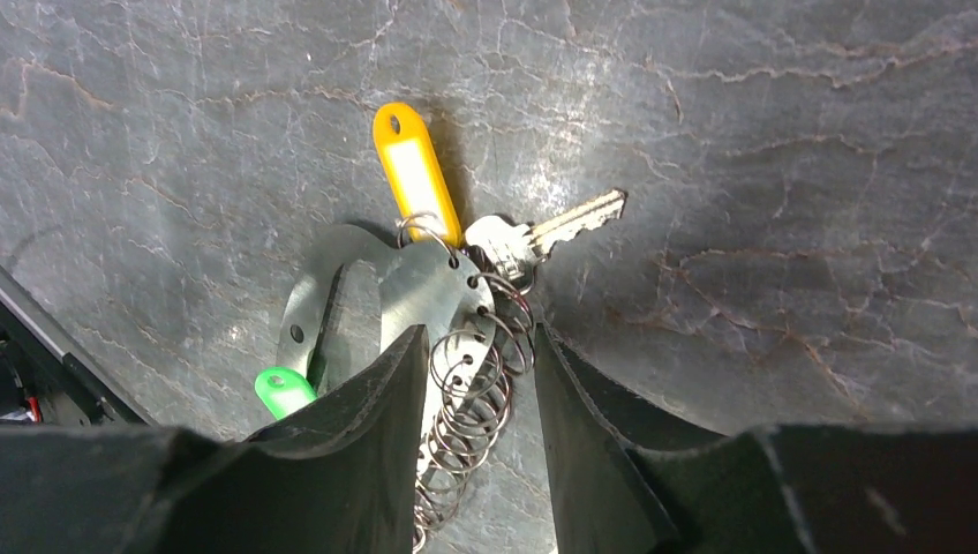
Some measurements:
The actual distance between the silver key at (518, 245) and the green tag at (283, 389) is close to 11.7 cm.
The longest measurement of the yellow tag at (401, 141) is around 3.9 cm.
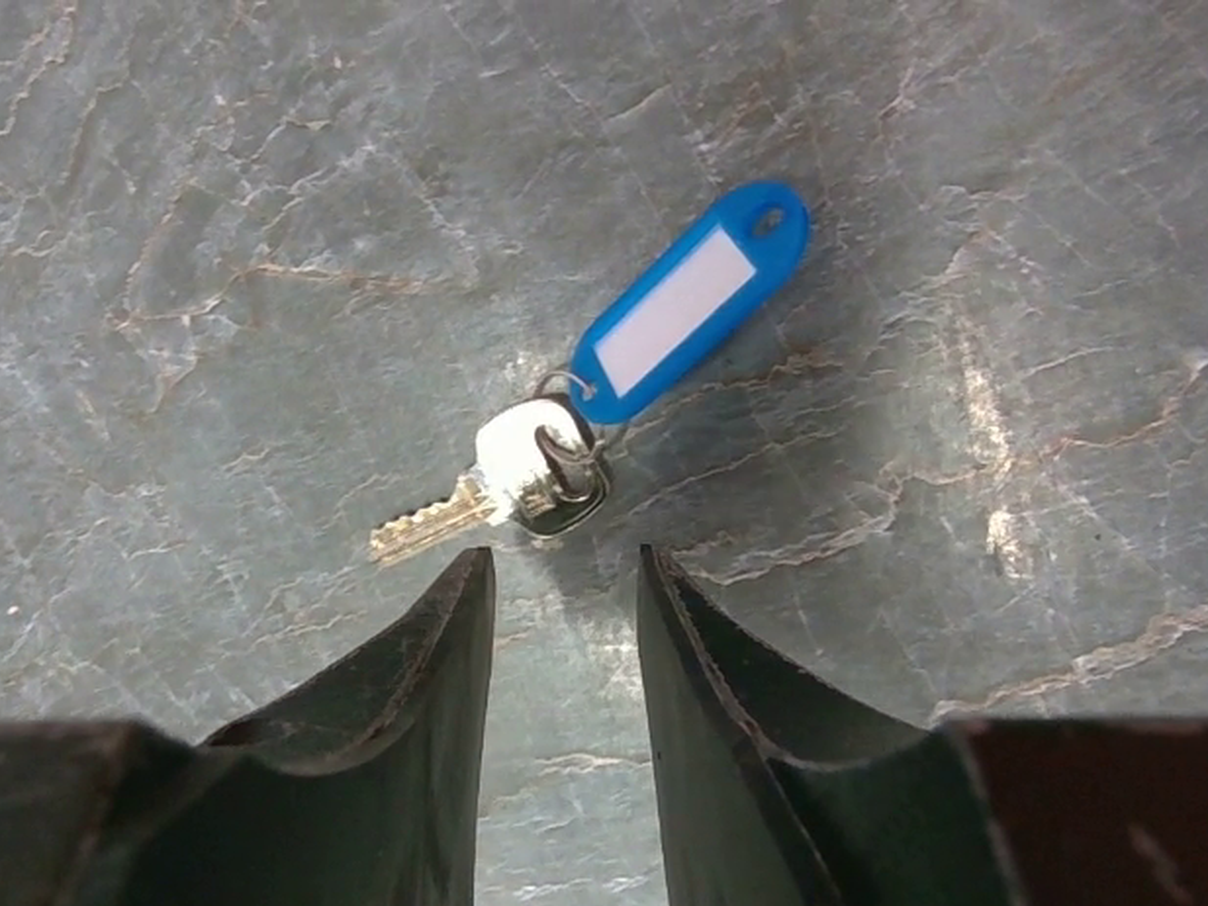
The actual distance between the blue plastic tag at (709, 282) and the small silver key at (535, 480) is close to 5.0 cm.
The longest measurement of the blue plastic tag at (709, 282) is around 4.8 cm.
